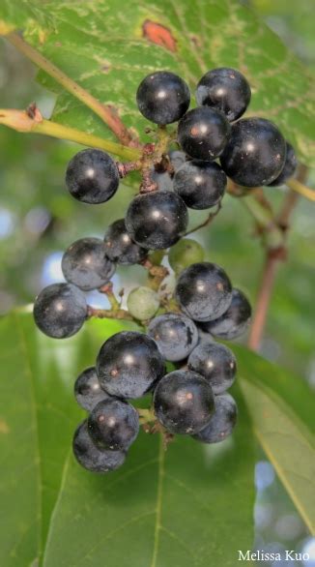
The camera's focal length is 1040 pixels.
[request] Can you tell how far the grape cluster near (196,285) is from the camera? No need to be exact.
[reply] 0.17 m
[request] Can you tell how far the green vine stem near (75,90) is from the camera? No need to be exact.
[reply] 0.18 m
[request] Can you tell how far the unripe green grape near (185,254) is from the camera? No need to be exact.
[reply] 0.19 m
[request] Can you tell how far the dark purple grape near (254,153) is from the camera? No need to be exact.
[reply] 0.17 m
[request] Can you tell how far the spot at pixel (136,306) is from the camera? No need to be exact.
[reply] 0.18 m
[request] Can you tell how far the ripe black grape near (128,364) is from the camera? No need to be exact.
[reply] 0.16 m
